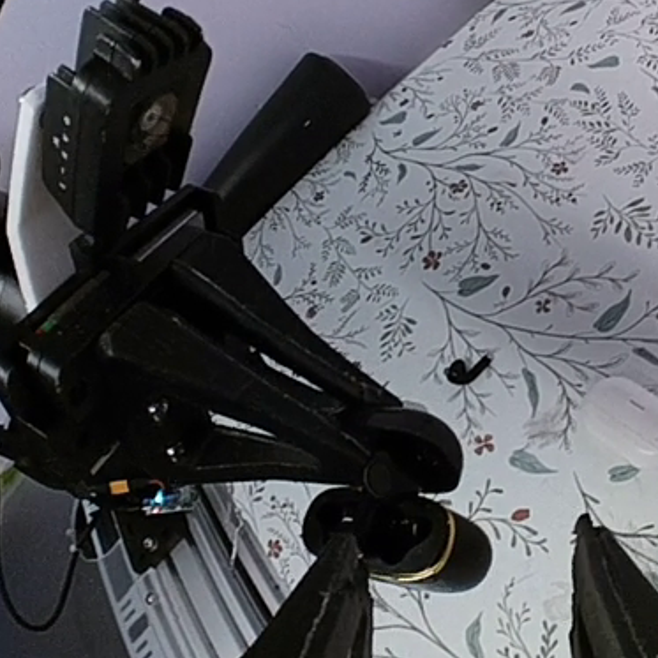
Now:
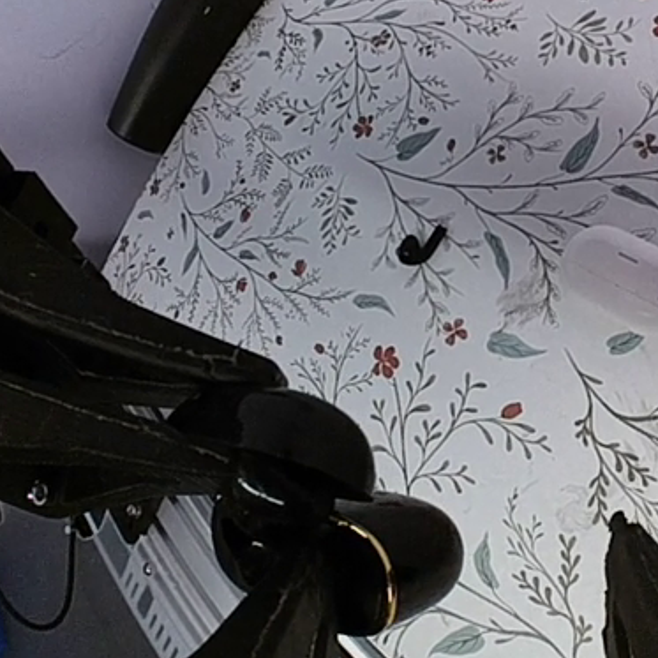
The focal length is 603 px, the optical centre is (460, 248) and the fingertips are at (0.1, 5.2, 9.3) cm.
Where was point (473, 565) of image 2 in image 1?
[464, 639]
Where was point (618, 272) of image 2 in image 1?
[627, 416]
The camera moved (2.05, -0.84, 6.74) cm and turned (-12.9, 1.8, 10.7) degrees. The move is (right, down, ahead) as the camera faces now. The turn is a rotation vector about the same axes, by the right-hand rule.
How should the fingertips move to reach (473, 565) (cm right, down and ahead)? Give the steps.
In image 1: (464, 639)
Lens distortion: too large to triangulate
Estimated depth: about 26.9 cm
Right of the camera: about 0.6 cm
Down from the camera: about 15.7 cm
From the fingertips = (right, down, depth) - fingertips = (0.6, 15.7, 26.9) - (0.1, 5.2, 9.3) = (0.5, 10.5, 17.6) cm
Would closing now pinch that exact spot? no
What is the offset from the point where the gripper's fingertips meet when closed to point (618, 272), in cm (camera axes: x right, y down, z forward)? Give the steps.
In image 1: (627, 416)
Lens distortion: too large to triangulate
Estimated depth: about 26.0 cm
Right of the camera: about 7.0 cm
Down from the camera: about 1.1 cm
From the fingertips = (right, down, depth) - fingertips = (7.0, 1.1, 26.0) - (0.1, 5.2, 9.3) = (6.9, -4.1, 16.7) cm
Would closing now pinch that exact spot? no
